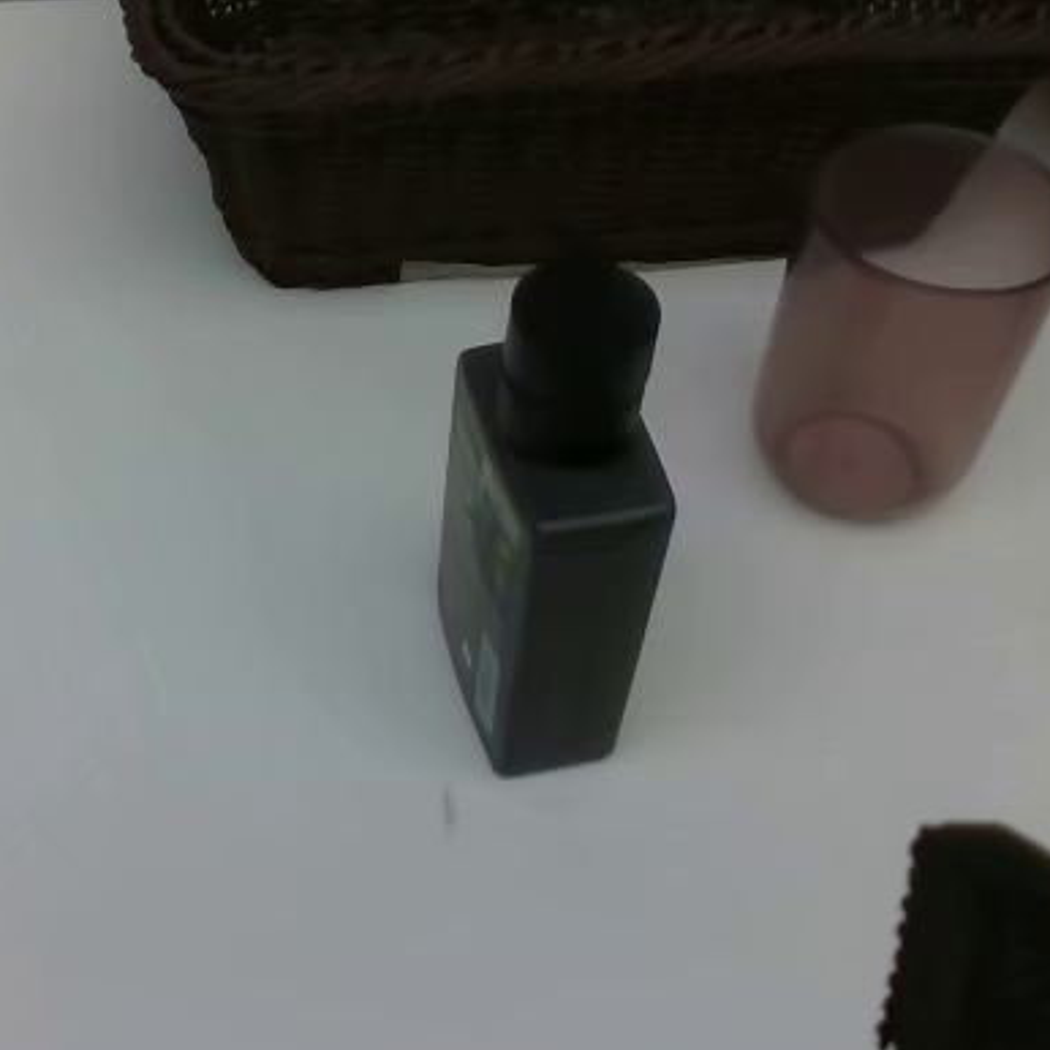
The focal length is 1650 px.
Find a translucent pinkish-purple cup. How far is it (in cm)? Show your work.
Location: (907, 325)
Opposite edges: (802, 505), (986, 138)
Span in pixels = √((986 − 802)² + (505 − 138)²) = 411 px
Physical span ≈ 11.2 cm
Distance = focal length × physical span ÷ span in pixels = 1650 × 11.2 ÷ 411 = 45.0 cm
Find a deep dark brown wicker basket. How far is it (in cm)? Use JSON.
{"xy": [594, 121], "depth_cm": 49.1}
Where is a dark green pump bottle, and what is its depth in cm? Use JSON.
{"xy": [556, 556], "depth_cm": 36.0}
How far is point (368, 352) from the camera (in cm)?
53.5
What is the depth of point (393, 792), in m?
0.428
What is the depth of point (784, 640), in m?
0.459
